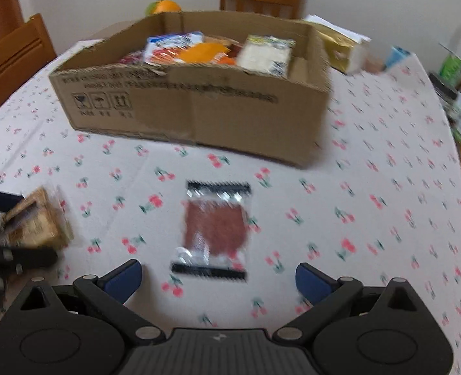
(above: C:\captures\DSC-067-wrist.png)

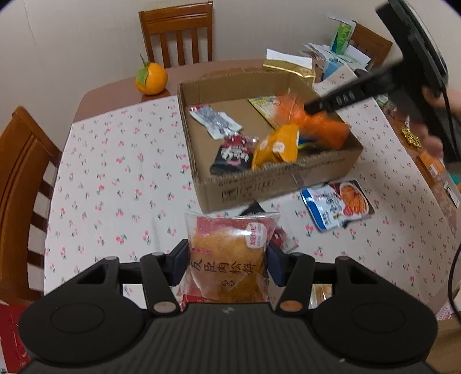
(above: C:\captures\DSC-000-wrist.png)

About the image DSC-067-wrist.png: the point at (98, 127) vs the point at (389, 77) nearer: the point at (98, 127)
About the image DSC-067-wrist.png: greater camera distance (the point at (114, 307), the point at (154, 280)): the point at (154, 280)
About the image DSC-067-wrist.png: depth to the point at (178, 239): 6.3 in
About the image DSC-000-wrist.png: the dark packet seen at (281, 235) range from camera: 10.6 in
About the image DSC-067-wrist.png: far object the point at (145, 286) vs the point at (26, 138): the point at (26, 138)
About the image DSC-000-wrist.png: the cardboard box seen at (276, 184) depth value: 11.2 in
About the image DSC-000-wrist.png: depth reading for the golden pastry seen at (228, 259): 5.3 in
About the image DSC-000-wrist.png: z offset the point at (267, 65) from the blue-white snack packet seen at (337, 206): 6.3 in
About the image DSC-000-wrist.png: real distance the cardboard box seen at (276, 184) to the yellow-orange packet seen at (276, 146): 2.0 in
